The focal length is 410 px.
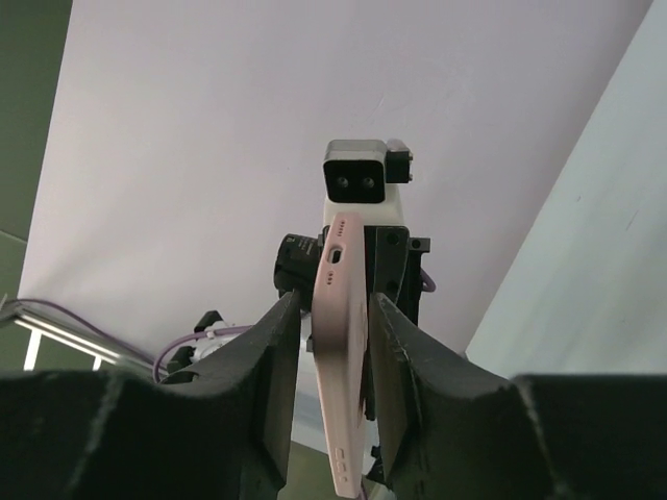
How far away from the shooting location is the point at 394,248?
0.269 meters

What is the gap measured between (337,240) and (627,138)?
1.772ft

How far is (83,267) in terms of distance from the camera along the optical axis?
34.10 inches

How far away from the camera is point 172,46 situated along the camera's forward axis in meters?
0.738

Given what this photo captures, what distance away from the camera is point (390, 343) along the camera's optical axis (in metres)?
0.096

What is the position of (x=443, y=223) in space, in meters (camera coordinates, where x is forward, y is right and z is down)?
(0.761, 0.196, -0.055)

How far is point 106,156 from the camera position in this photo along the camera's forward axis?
0.803 m

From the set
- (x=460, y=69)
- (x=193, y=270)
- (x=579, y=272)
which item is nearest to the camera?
(x=579, y=272)

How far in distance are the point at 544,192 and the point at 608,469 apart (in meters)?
0.789

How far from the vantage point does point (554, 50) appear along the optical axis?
2.210 feet

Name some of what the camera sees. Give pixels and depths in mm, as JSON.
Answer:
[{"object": "case", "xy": [344, 355], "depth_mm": 144}]

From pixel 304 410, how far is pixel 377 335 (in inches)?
19.10

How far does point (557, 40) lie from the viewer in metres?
0.669

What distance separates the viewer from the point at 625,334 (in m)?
0.393

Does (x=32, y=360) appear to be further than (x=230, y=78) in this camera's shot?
Yes

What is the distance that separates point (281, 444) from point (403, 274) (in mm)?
180

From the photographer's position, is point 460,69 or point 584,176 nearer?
point 584,176

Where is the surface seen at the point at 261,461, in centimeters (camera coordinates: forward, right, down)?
(7.4, -1.4, 3.8)
